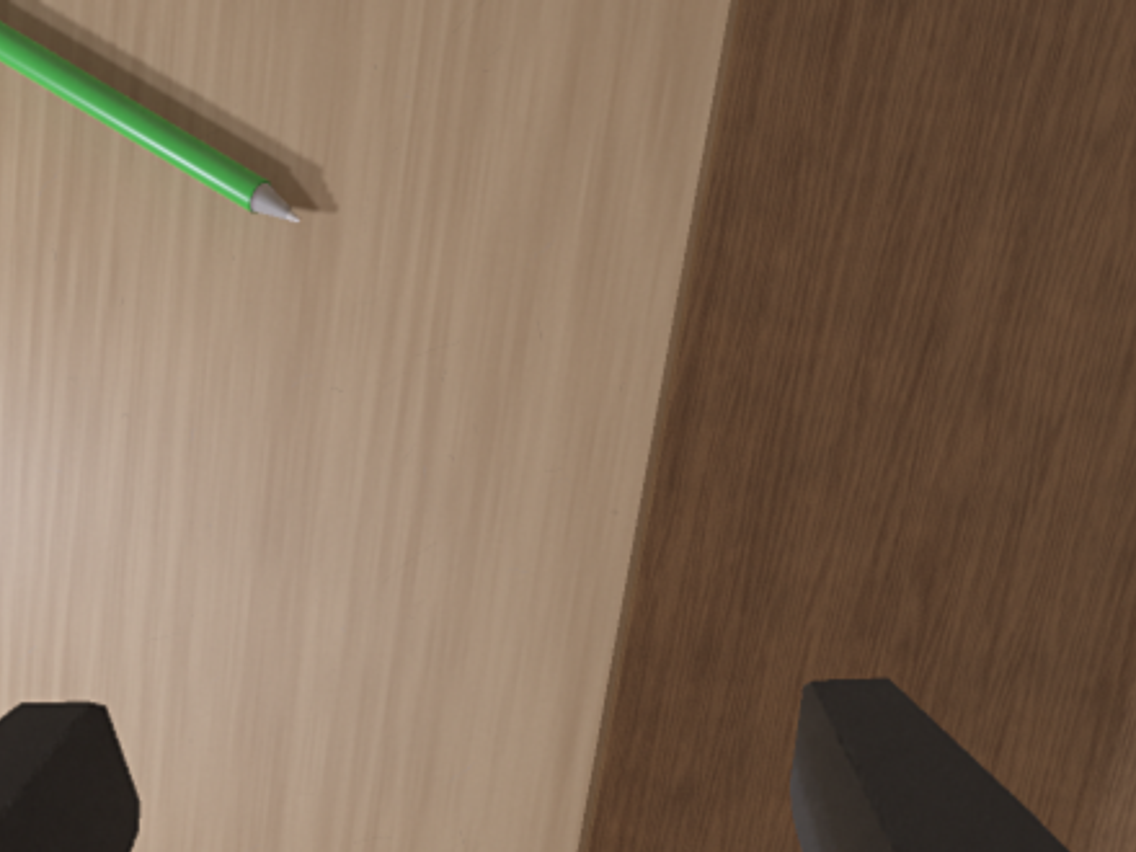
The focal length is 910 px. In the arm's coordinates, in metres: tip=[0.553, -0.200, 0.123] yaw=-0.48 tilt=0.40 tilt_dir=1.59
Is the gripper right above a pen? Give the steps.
Pen: at (107, 107)
Spot straight below the gripper: (639, 465)
Offset right in the image ≈ -0.153 m
Offset up in the image ≈ 0.109 m
Image right, in the arm's axes = (cos(yaw), sin(yaw)) = (cos(-0.48), sin(-0.48)) = (0.887, -0.462)
Image up, in the arm's axes = (-sin(yaw), cos(yaw)) = (0.462, 0.887)
Move = offset right · image right + offset up · image up = -0.153 · (0.887, -0.462) + 0.109 · (0.462, 0.887) = (-0.085, 0.167) m
Target = tip + move = (0.553, -0.200) + (-0.085, 0.167) = (0.468, -0.033) m
Distance to move = √((-0.085)² + 0.167²) = 0.187 m
Lined up (within 0.02 m)? 0.187 ≥ 0.02, so no
